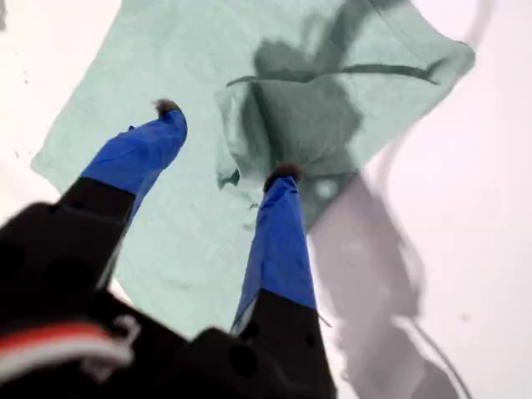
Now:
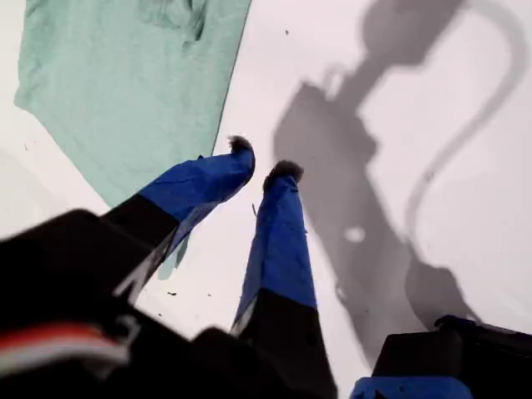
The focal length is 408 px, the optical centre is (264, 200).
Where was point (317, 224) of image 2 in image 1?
[345, 320]
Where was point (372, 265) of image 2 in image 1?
[393, 367]
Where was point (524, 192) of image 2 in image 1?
out of view
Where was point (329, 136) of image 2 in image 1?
[374, 251]
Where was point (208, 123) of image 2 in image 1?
[245, 203]
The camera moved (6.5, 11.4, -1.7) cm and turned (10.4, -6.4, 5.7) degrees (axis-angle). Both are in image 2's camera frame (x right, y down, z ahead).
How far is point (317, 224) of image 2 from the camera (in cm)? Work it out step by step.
Match in image 1: (345, 320)
Lens distortion: small
Without the rotation = (345, 320) rotated by (-10.4, 6.4, -5.7) degrees = (419, 399)
Parallax in y = 399 - 224 = 175 px
Pixels from centre = 399 - 200 = 199 px
Depth = (focal length * move down - pixels from centre * move ahead) / parallax = (408 * 11.4 - 199 * (-1.7)) / 175 = (4651.2 - (-338.3)) / 175 = 4989.5 / 175 = 28.5 cm
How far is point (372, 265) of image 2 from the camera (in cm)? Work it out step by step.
Match in image 1: (393, 367)
Lens distortion: small
Without the rotation = (393, 367) rotated by (-10.4, 6.4, -5.7) degrees = (484, 454)
Parallax in y = 454 - 265 = 189 px
Pixels from centre = 454 - 200 = 254 px
Depth = (focal length * move down - pixels from centre * move ahead) / parallax = (408 * 11.4 - 254 * (-1.7)) / 189 = (4651.2 - (-431.8)) / 189 = 5083 / 189 = 26.9 cm
